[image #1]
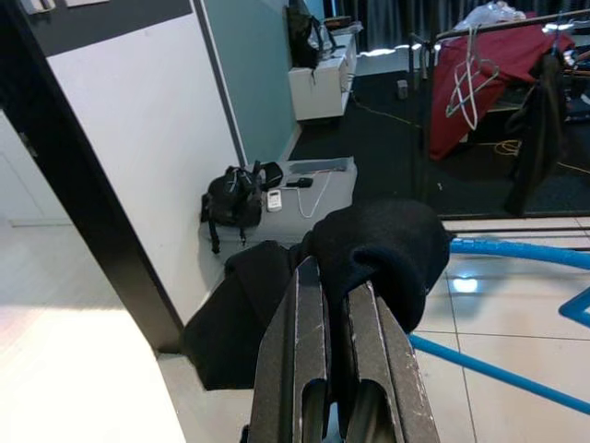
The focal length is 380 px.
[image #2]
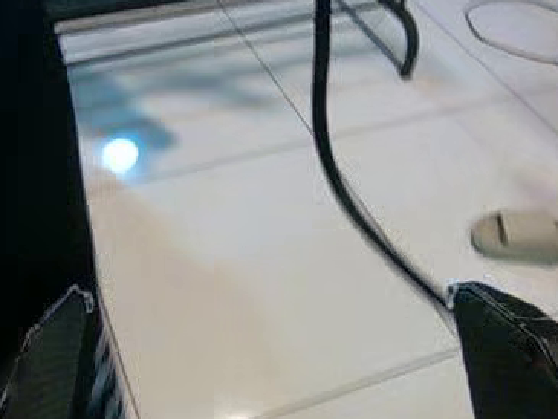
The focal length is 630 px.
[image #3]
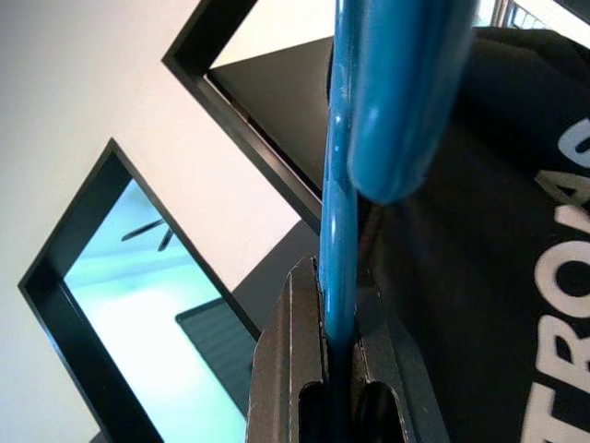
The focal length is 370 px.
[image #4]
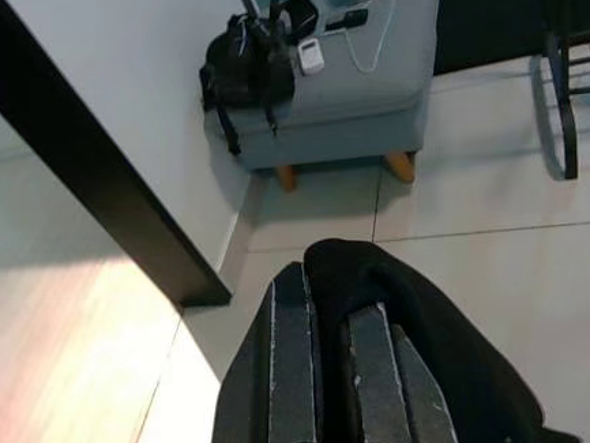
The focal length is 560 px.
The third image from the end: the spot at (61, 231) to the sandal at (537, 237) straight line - 0.968 metres
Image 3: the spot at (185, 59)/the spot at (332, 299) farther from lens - the spot at (185, 59)
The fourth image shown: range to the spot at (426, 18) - 1.159 metres
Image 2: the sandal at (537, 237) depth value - 0.967 metres
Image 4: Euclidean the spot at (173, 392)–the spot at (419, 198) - 0.668 metres
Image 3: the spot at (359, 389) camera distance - 0.068 metres
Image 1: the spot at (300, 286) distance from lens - 0.082 metres
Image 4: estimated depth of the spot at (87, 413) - 1.168 metres
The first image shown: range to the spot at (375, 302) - 0.081 metres
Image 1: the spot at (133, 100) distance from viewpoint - 1.022 metres
